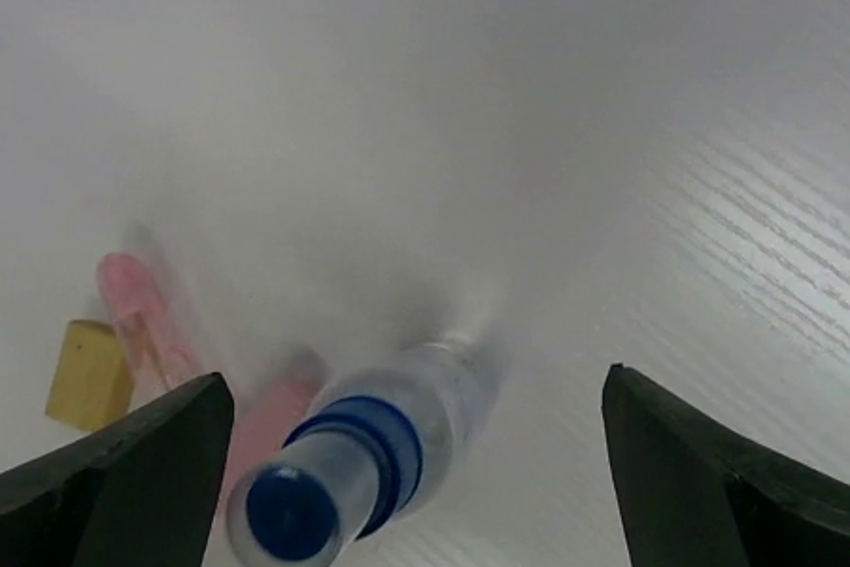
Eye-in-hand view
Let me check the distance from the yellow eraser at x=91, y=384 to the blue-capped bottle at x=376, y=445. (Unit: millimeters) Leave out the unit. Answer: 140
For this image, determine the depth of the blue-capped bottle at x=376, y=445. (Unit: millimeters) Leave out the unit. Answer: 132
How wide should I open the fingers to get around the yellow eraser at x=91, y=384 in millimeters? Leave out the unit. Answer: 24
